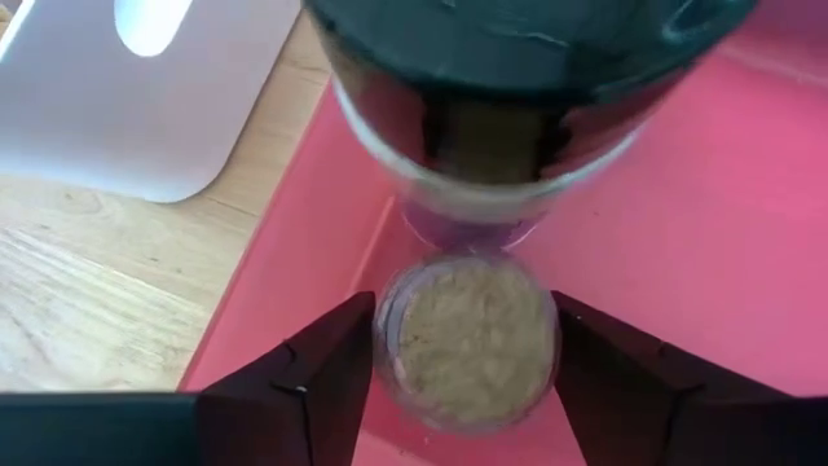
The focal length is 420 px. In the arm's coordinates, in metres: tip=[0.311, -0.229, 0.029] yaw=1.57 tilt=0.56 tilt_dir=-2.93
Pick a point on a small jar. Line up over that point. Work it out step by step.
Small jar: at (468, 339)
Where the gripper would land: (456, 306)
Gap right in the picture ≈ 0.003 m
Gap up in the picture ≈ -0.007 m
Picture right, in the arm's axes = (cos(yaw), sin(yaw)) = (cos(1.57), sin(1.57)) = (0.001, 1.000)
Picture up, in the arm's axes = (-sin(yaw), cos(yaw)) = (-1.000, 0.001)
Move = gap right × picture right + gap up × picture up = 0.003 × (0.001, 1.000) + (-0.007) × (-1.000, 0.001) = (0.007, 0.003) m
Target = tip + move = (0.311, -0.229) + (0.007, 0.003) = (0.318, -0.226) m
Length of the move = √(0.007² + 0.003²) = 0.008 m
Lined up before the move (within 0.02 m)? 0.008 < 0.02, so yes
